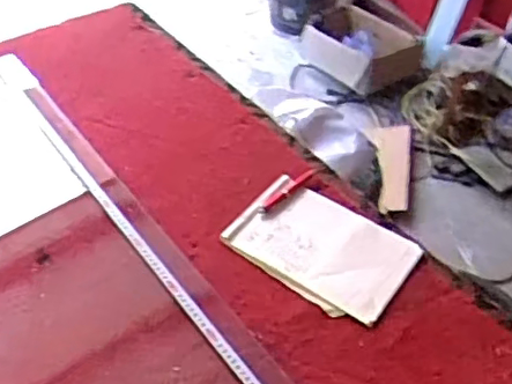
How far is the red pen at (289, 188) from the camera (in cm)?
110.8
